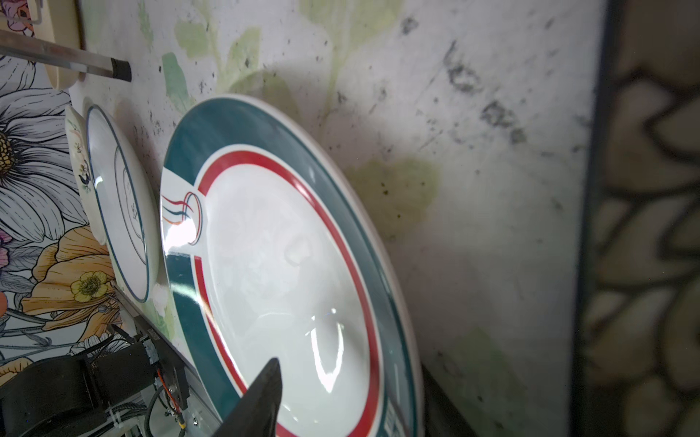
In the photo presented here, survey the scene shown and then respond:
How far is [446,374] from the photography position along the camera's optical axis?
8.7 cm

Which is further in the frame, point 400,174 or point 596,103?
point 400,174

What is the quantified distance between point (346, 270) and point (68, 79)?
1.615 ft

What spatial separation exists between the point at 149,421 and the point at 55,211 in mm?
424

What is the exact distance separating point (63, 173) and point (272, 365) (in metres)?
0.688

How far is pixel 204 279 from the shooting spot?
16.7 centimetres

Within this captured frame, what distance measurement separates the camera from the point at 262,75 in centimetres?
11.7

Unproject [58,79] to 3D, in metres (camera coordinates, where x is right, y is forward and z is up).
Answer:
(-0.375, 0.325, 0.190)

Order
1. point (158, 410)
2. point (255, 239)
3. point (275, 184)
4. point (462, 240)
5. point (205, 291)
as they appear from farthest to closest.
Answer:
point (158, 410) → point (205, 291) → point (255, 239) → point (275, 184) → point (462, 240)

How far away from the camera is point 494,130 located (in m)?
0.065

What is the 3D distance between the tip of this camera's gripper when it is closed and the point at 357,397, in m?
0.018

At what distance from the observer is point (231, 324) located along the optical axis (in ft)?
0.526

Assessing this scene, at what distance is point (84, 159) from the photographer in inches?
15.65

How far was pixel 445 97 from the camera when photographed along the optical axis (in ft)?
0.231

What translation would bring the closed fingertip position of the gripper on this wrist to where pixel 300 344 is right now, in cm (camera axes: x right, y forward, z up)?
(-2.0, 2.8, -0.3)

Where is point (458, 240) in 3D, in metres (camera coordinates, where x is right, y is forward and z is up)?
(0.036, 0.076, -0.003)

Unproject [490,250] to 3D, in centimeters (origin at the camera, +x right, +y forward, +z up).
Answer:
(4.3, 7.0, -0.5)

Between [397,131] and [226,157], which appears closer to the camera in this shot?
[397,131]

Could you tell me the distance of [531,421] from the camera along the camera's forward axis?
0.072 metres

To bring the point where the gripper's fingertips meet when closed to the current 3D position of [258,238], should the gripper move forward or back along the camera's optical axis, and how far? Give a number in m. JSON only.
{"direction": "forward", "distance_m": 0.031}

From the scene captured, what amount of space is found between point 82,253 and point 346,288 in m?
0.703

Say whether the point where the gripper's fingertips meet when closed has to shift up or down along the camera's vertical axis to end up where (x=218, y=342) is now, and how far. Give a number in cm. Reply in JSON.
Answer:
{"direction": "down", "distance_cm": 2.1}

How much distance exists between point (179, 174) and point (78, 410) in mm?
307

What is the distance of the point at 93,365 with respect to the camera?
0.988 ft

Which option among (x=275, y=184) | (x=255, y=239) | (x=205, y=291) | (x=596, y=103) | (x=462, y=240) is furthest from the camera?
(x=205, y=291)

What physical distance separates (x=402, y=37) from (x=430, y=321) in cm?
8.7

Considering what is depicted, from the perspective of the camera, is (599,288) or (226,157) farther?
(226,157)
